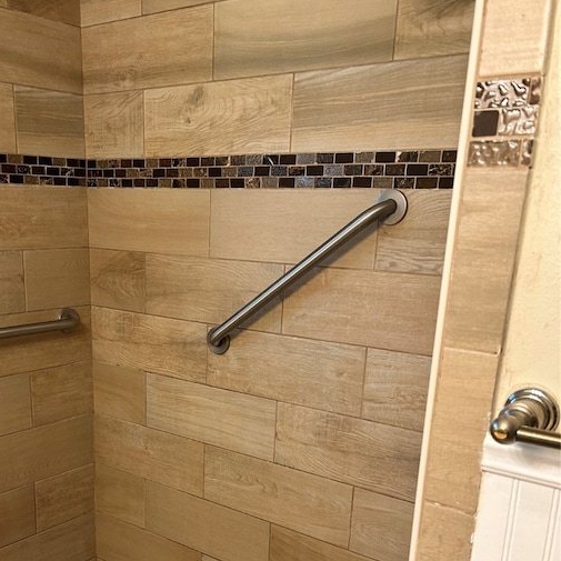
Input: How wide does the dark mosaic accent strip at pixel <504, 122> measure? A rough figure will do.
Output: 0.1 meters
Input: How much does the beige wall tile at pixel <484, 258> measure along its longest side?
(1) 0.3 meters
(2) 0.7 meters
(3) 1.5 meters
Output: 1
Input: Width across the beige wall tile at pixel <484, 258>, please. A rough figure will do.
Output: 0.1 meters
